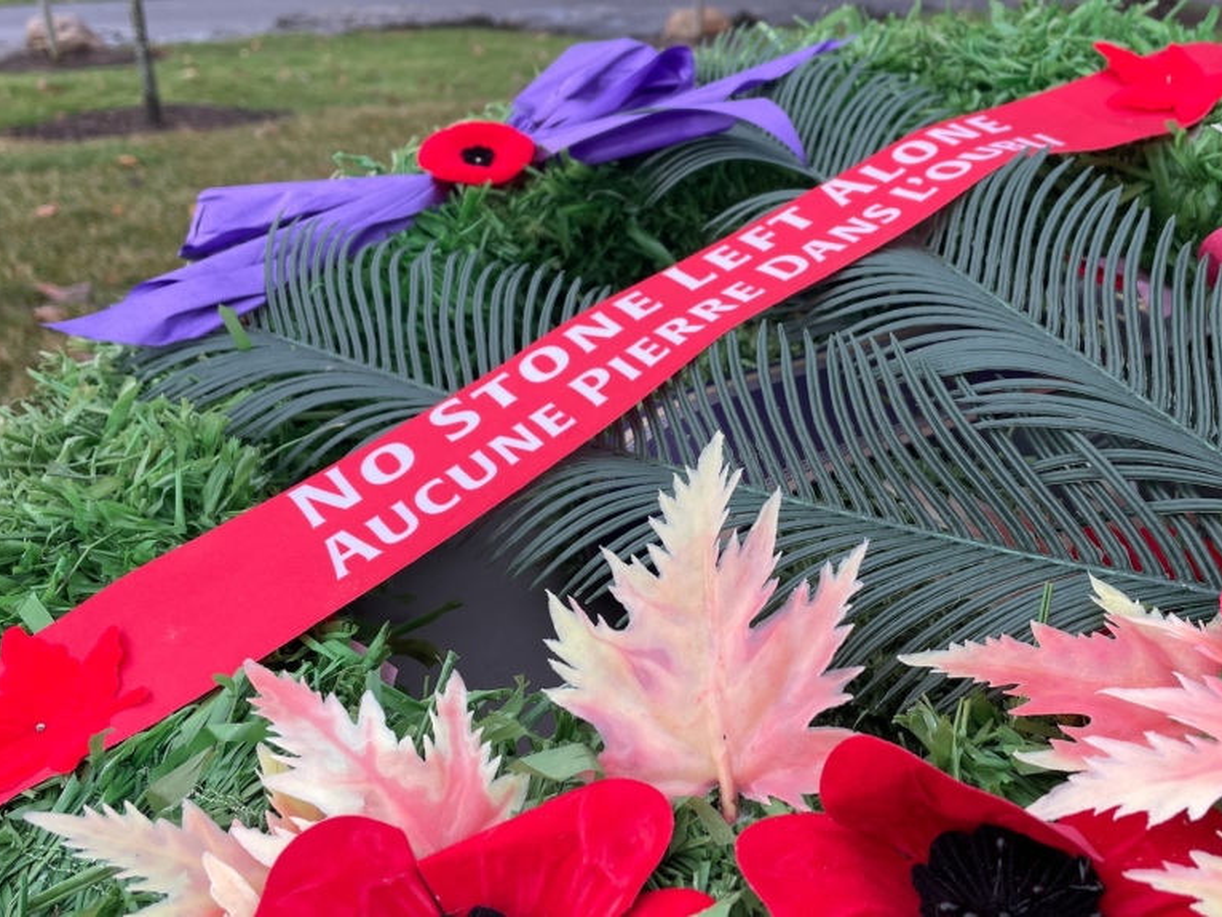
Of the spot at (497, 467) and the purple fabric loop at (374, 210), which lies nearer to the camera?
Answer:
the spot at (497, 467)
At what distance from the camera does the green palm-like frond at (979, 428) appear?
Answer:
14.8 in
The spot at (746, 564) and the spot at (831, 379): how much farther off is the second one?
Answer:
3.2 in
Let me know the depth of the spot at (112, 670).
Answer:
13.8 in
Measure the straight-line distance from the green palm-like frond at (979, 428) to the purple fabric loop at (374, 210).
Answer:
10.8 in
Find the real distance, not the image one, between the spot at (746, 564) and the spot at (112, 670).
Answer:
6.5 in
